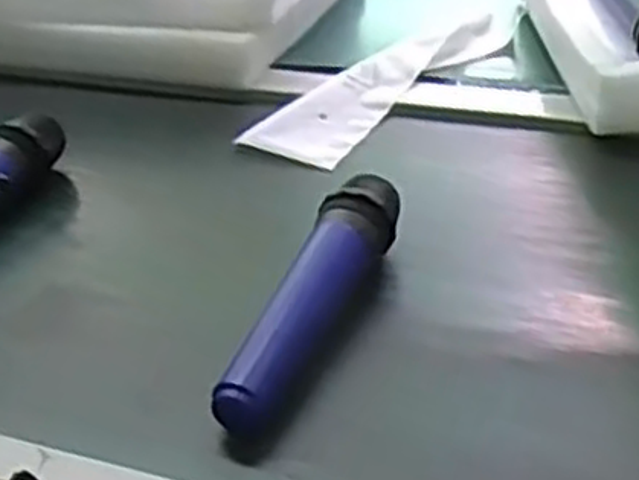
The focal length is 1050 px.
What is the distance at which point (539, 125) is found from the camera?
0.790 meters

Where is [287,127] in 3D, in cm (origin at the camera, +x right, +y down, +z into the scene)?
(-2.5, -8.7, 80.6)

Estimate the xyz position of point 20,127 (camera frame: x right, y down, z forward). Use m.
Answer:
(-0.211, -0.080, 0.735)

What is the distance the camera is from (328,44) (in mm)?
1091

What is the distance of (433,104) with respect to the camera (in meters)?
0.823

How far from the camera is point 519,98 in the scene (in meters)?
0.821

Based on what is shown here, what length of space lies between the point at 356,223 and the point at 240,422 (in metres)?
0.155

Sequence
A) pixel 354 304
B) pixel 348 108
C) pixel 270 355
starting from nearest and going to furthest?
pixel 270 355, pixel 354 304, pixel 348 108

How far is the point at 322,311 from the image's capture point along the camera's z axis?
0.593 meters

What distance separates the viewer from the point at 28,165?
739 millimetres

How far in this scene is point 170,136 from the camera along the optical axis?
83.3 centimetres

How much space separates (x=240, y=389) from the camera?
534mm

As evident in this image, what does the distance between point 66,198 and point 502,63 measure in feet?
1.258

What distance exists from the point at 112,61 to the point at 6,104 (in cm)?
13.6

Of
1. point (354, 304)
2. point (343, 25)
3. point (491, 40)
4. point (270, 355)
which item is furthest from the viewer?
point (343, 25)

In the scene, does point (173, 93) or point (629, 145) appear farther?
point (173, 93)

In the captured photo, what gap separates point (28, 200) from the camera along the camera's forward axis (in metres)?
0.739

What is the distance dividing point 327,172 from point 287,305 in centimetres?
22.0

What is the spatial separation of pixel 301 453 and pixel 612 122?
347 millimetres

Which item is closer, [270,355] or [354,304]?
[270,355]

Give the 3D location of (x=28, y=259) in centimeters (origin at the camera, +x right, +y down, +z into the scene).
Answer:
(-20.3, 1.4, 72.6)

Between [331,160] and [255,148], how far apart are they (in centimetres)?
6.0
